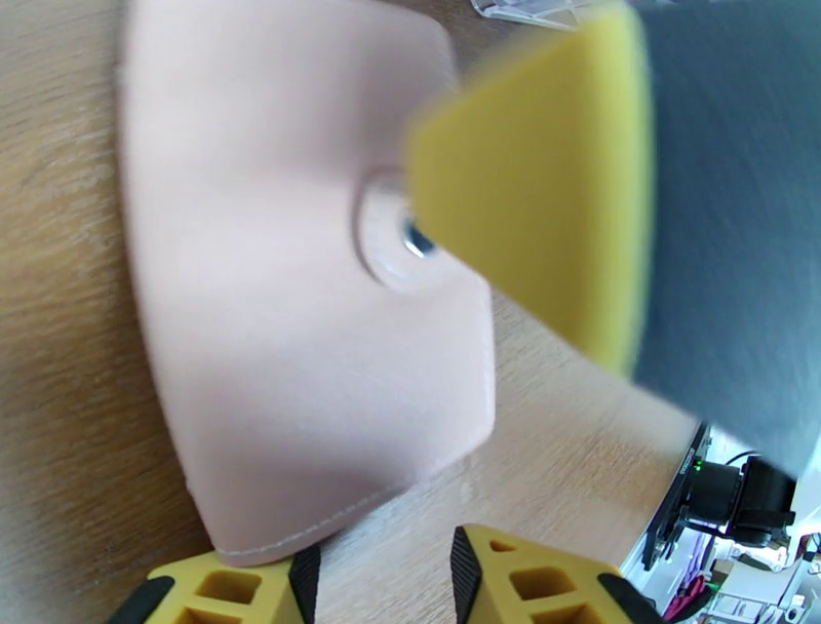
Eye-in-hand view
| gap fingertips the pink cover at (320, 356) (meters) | 0.05 |
